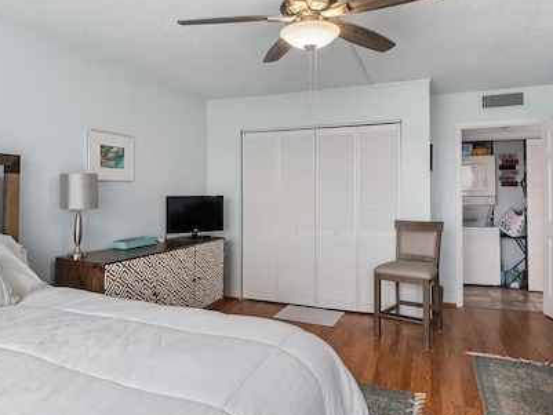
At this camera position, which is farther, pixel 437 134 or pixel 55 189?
pixel 437 134

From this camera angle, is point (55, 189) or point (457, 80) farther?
point (457, 80)

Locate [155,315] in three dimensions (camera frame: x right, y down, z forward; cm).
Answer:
(-54, 48, 172)

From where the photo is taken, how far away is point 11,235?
8.14 ft

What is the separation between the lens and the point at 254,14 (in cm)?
244

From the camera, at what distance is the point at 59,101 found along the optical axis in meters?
2.90

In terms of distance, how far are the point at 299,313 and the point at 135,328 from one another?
2748mm

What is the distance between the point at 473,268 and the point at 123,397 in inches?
207

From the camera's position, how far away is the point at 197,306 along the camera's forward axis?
12.2ft

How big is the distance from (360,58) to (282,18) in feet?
5.16

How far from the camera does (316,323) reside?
12.4 feet

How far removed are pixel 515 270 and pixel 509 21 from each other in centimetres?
385

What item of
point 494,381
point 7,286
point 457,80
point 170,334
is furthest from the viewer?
point 457,80

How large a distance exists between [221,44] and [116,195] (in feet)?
5.34

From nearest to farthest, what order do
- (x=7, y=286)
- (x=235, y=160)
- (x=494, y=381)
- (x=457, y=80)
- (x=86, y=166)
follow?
1. (x=7, y=286)
2. (x=494, y=381)
3. (x=86, y=166)
4. (x=457, y=80)
5. (x=235, y=160)

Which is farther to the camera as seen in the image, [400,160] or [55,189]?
[400,160]

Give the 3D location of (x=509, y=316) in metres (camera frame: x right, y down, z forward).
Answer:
(2.41, 1.12, 3.98)

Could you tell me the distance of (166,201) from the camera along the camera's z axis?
4025 millimetres

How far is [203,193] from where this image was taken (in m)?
4.72

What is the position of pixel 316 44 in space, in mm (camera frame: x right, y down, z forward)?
(200, -821, 1905)

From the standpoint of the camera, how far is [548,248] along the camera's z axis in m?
3.93

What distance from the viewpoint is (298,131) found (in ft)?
14.3

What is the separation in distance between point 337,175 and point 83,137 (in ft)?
8.15
